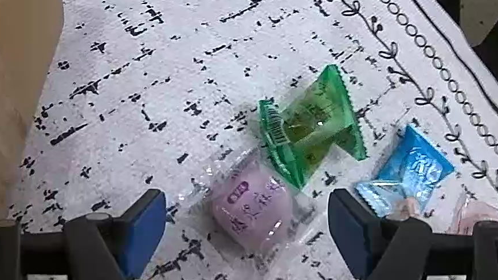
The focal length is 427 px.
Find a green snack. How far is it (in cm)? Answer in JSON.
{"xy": [311, 123], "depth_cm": 20.6}
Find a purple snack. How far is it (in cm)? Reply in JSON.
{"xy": [252, 211], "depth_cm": 17.7}
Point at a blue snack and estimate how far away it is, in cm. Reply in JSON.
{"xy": [406, 172], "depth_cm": 23.5}
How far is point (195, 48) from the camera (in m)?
0.24
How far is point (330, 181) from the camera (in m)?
0.23
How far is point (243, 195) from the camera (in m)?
0.18
